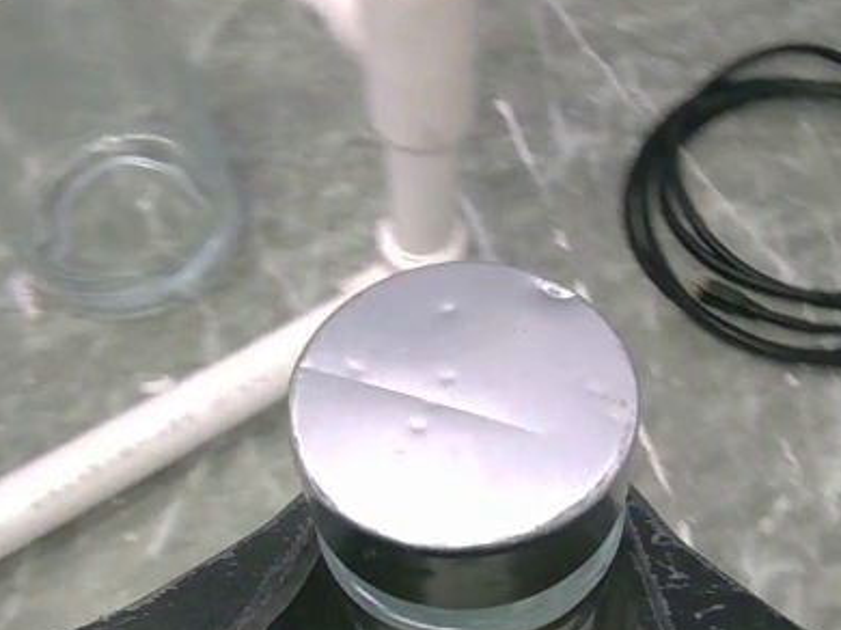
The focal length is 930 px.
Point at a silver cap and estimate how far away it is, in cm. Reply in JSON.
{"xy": [464, 391], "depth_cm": 9.1}
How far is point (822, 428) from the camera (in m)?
0.382
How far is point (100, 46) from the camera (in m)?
0.293
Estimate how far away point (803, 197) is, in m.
0.437
